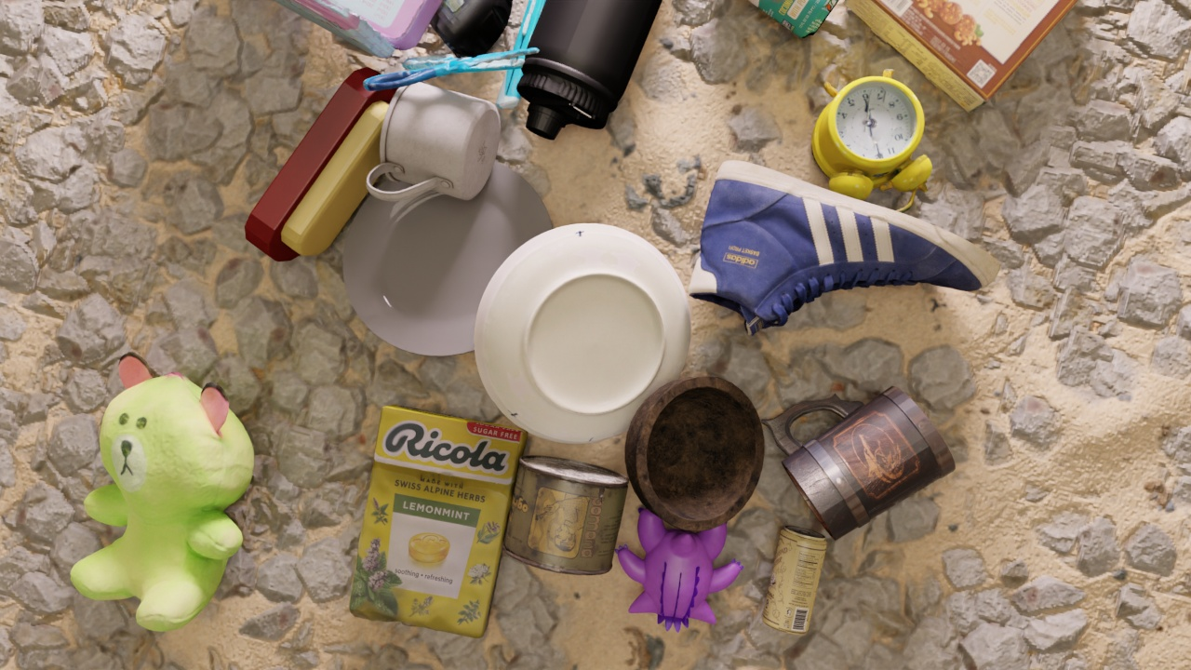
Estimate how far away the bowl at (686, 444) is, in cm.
68.9
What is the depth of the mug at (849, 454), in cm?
68.8
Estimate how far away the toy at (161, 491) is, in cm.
69.5
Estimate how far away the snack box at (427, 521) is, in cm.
70.9
